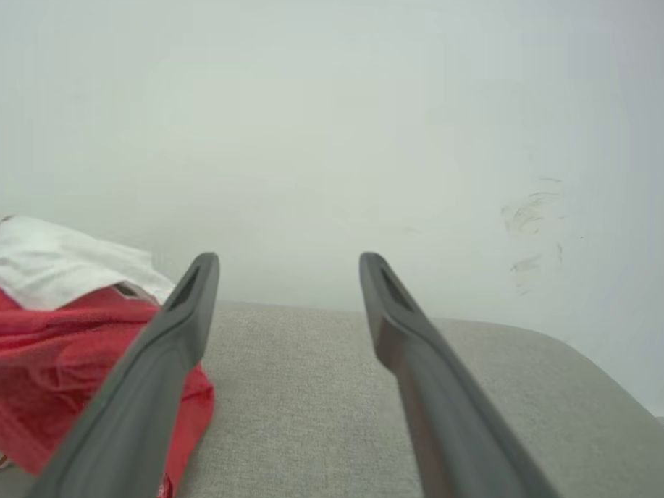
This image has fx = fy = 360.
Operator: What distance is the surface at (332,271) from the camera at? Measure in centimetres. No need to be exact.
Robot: 64
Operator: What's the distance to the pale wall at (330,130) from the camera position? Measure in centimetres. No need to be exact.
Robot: 56
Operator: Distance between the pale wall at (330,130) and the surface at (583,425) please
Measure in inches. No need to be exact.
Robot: 18
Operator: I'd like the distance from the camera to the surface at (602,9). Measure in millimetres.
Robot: 532
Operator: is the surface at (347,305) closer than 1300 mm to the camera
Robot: yep
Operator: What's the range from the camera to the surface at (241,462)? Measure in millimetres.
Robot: 241
